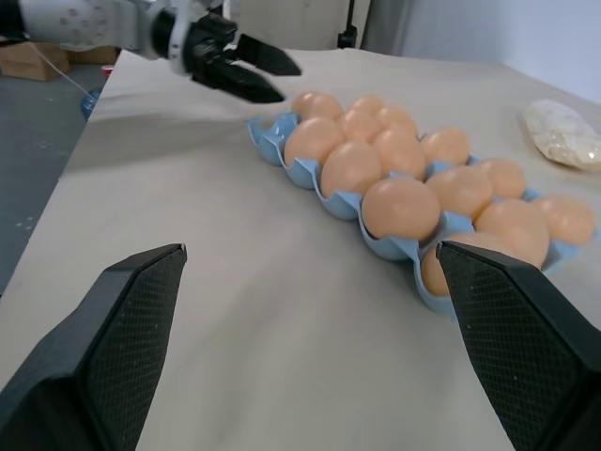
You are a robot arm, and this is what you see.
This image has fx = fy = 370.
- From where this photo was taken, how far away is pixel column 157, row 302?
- ~8.1 cm
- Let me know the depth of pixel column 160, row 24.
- ~31.8 cm
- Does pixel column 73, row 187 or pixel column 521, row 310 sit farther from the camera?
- pixel column 73, row 187
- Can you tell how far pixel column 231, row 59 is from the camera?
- ~35.6 cm
